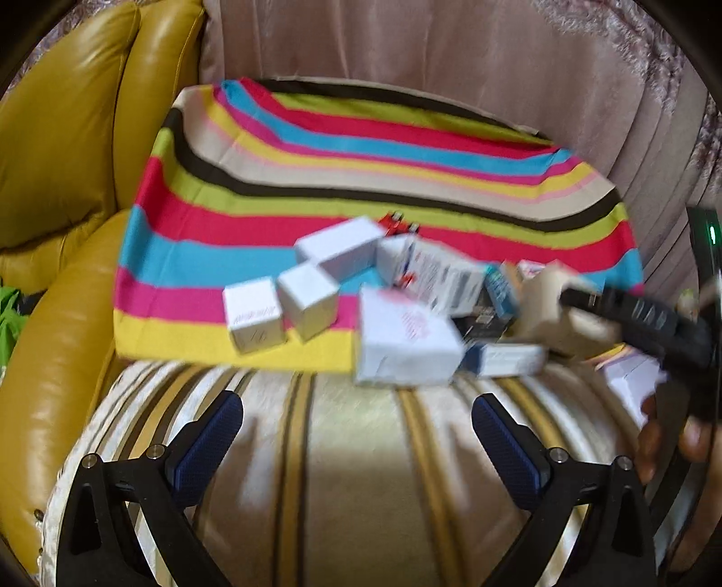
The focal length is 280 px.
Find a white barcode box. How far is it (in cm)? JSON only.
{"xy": [440, 276], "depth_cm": 19.3}
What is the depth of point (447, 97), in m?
0.501
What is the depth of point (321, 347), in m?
0.229
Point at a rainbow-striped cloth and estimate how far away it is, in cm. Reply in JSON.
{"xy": [254, 165], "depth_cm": 39.3}
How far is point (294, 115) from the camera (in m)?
0.491
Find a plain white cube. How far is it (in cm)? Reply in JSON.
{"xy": [307, 290], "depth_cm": 20.6}
